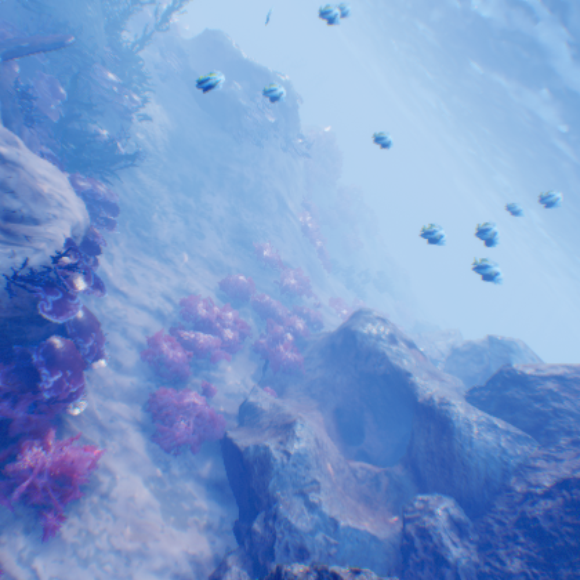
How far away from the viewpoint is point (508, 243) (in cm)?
6159

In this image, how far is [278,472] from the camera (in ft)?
27.5

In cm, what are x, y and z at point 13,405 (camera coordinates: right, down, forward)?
(-406, 165, 641)

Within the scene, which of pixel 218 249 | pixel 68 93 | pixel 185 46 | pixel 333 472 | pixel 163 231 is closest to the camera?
pixel 333 472

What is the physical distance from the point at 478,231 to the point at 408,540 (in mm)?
6372

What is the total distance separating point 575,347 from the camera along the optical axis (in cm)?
8533

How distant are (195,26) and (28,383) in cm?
5274

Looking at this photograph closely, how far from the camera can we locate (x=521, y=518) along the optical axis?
23.9 feet

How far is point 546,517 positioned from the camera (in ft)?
22.8

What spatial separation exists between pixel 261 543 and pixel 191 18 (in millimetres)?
57297

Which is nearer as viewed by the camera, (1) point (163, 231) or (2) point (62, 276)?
(2) point (62, 276)

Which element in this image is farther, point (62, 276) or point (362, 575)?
point (62, 276)

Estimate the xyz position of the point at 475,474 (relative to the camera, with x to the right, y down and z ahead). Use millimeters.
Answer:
(3247, 3195, 8592)

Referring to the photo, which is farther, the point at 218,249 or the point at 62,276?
the point at 218,249

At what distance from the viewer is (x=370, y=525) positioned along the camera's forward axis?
8380mm

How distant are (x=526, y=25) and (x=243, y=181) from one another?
12.5 m

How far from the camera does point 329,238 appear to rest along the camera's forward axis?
102ft

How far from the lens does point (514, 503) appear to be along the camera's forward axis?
25.1 ft

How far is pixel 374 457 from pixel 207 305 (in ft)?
20.0

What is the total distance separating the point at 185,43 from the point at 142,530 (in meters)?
22.4

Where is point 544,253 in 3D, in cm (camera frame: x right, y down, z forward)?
(2479, -393, 4527)

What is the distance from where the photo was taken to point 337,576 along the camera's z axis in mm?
5428

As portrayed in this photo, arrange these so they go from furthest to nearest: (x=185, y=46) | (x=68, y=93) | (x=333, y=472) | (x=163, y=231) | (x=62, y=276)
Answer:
(x=185, y=46) → (x=163, y=231) → (x=68, y=93) → (x=333, y=472) → (x=62, y=276)
